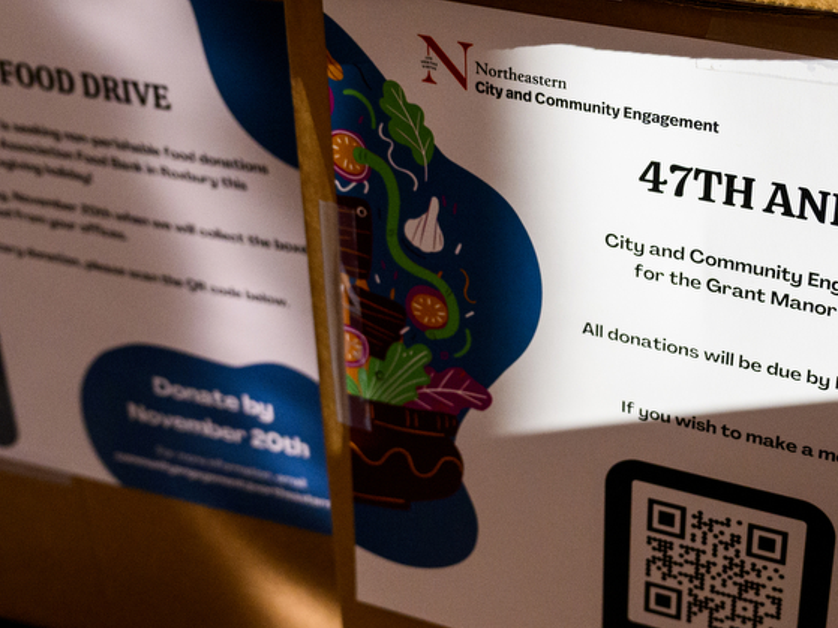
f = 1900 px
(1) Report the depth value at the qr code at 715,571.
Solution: 28.6 in
